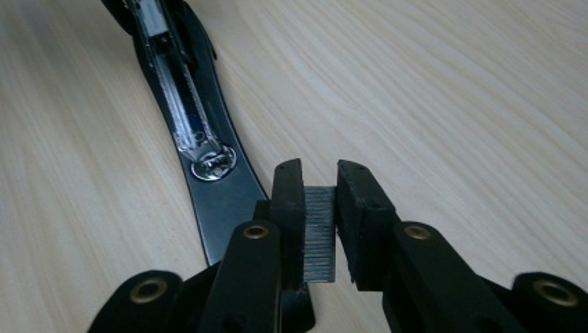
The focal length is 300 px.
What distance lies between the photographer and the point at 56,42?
23.8 centimetres

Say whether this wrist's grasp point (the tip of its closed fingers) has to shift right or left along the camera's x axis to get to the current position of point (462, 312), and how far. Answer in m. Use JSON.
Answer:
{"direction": "right", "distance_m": 0.018}

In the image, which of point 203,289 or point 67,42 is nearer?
point 203,289

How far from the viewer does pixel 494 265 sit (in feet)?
0.558

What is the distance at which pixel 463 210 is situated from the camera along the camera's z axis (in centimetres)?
18.1

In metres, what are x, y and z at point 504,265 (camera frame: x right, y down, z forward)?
(0.120, 0.056, 0.170)

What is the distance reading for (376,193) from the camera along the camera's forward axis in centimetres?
8.2

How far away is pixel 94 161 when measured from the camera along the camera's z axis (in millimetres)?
203

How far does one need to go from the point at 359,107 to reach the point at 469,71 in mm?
83

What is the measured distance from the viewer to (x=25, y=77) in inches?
8.99

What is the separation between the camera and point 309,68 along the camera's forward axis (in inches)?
8.56

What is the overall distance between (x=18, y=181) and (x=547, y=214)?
1.106 ft

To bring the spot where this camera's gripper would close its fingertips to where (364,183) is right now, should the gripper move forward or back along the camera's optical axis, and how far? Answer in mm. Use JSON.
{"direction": "back", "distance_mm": 25}

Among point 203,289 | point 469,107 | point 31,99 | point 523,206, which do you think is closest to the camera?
point 203,289

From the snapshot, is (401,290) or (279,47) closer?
(401,290)

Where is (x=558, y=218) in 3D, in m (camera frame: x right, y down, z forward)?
(0.157, 0.030, 0.176)

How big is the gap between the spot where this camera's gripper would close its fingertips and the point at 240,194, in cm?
7.4

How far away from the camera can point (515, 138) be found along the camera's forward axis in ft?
0.633

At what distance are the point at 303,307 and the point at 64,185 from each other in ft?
0.571

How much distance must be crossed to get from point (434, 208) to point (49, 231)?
24.1cm

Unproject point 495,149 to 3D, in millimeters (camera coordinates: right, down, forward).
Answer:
(130, -12, 191)

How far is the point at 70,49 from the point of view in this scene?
23.5 cm

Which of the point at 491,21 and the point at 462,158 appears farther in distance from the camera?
the point at 491,21

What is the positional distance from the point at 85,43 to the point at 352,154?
0.225 meters

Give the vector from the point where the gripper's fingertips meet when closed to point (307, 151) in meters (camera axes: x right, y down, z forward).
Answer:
(0.000, -0.018, 0.085)

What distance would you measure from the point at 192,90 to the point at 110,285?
12.5 centimetres

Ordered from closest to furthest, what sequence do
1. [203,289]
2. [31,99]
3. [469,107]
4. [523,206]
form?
[203,289], [523,206], [469,107], [31,99]
